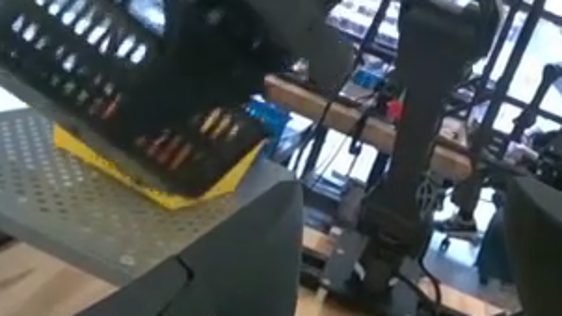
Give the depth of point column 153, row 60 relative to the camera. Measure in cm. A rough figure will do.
Roughly 29 cm from the viewpoint.
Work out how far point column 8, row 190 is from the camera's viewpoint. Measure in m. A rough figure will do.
Close to 0.42 m.
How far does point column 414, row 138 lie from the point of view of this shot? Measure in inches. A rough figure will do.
It's 25 in away.
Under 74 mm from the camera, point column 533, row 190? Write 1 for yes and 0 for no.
0
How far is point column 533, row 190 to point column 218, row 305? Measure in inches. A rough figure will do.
That's roughly 2 in.
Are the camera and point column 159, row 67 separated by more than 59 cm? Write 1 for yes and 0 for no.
0
